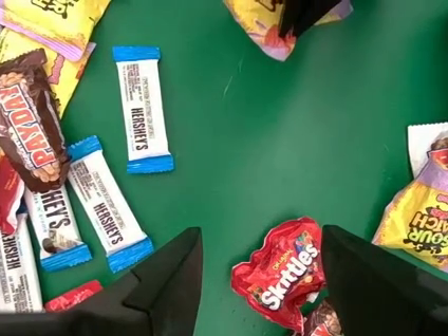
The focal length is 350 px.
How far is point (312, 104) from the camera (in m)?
0.270
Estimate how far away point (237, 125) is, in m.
0.265
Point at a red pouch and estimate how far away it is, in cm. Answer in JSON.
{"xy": [276, 280], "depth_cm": 24.2}
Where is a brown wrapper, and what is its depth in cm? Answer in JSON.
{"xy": [22, 109], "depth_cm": 21.8}
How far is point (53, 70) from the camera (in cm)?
24.5
